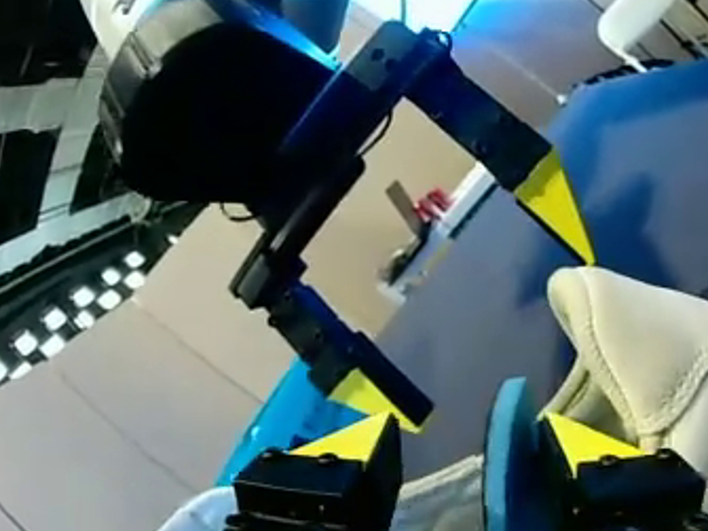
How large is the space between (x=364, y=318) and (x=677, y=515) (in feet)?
8.853

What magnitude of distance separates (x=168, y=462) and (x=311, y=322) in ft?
6.935

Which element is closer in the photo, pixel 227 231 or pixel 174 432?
pixel 174 432

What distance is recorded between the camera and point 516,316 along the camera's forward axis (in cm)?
41.6

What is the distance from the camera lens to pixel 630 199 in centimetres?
33.3

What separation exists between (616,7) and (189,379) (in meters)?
2.617

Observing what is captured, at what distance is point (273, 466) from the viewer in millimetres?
89

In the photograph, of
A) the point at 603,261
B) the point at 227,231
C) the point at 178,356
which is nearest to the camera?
the point at 603,261

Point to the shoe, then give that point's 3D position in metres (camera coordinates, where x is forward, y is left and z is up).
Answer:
(685, 403), at (0.070, -0.066, -0.030)

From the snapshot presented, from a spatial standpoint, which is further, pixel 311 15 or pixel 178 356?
pixel 178 356

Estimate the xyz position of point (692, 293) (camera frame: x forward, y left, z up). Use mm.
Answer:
(200, -189, -18)

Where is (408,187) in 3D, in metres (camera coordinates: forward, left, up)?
(2.345, -0.287, 0.415)

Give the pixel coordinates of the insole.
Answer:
(516,519)

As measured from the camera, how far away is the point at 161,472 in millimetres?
1794

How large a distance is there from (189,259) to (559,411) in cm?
278.8

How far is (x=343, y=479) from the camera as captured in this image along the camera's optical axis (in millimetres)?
83

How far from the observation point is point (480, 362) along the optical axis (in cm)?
42.6

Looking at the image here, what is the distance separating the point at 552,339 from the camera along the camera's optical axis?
32.3 centimetres

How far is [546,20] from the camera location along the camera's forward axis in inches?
66.04
